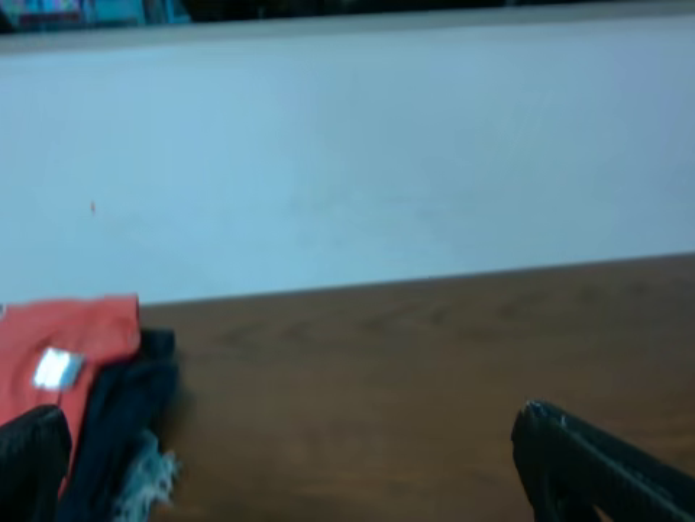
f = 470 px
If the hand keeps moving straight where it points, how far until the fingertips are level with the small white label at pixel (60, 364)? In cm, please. Something like 24.2 centimetres.
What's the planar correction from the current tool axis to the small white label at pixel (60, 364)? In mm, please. You'd move 195 millimetres left and 177 millimetres down.
